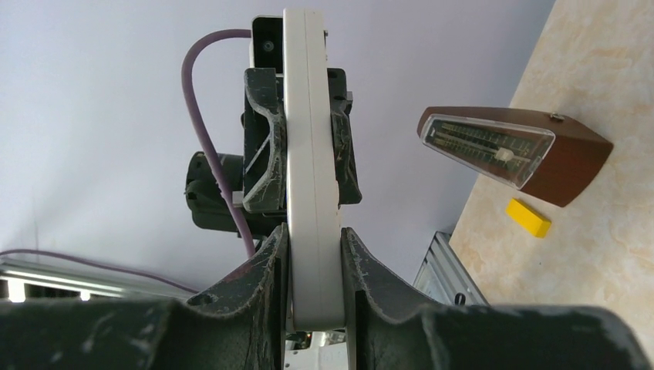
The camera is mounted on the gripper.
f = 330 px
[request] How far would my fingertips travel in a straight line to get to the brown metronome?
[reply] 13.5 inches
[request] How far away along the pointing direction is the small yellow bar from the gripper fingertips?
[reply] 7.3 inches
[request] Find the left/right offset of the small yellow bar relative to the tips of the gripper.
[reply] right 11.1 inches
